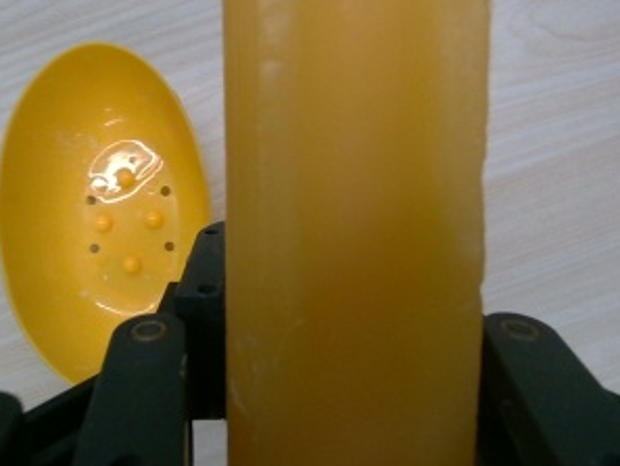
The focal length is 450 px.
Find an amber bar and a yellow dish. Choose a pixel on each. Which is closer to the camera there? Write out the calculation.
Amber bar: at (358, 224), depth ~ 5.6 cm
Yellow dish: at (101, 197), depth ~ 19.2 cm
Depths: 5.6 < 19.2
Closer to the camera: amber bar
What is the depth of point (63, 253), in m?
0.18
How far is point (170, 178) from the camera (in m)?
0.19
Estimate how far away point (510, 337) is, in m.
0.07
